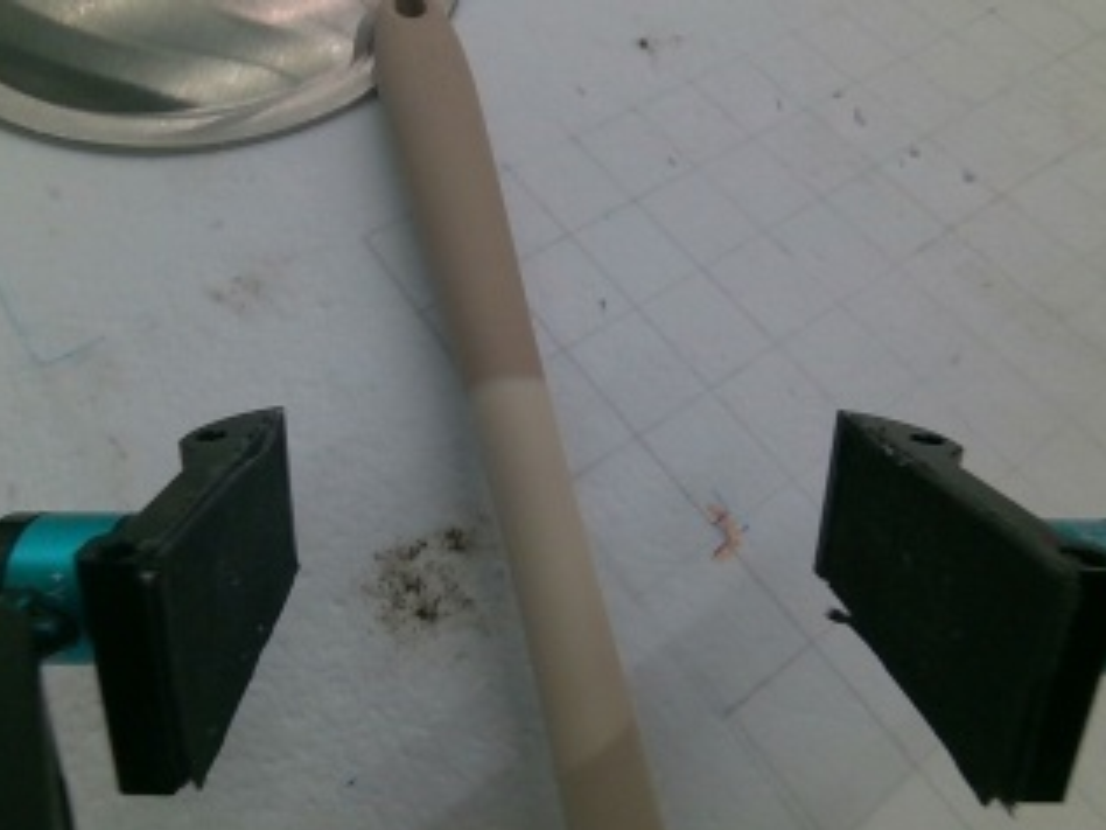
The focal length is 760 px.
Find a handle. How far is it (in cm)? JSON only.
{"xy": [425, 78], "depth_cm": 17.4}
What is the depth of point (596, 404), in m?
0.152
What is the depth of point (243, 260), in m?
0.164
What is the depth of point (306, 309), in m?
0.159
